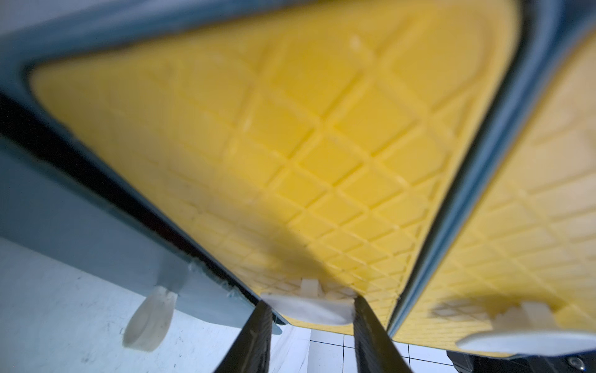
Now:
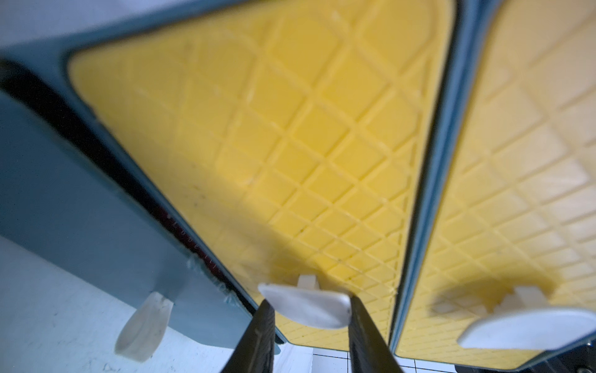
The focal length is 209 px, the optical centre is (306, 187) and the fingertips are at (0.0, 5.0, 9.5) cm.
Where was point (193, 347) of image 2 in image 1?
[199, 322]
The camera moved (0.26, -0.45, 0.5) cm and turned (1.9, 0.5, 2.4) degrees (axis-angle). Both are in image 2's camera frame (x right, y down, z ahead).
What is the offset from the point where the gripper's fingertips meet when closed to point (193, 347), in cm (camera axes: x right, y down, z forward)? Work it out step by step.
Match in image 1: (199, 322)
Lens distortion: small, but non-square pixels can throw off triangulation
Estimated depth: about 16.8 cm
Right of the camera: about -9.1 cm
Down from the camera: about 12.1 cm
Offset = (right, down, depth) - fingertips = (-9.1, 12.1, 16.8) - (0.0, 5.0, 9.5) = (-9.1, 7.1, 7.3) cm
Would closing now pinch that exact spot? no
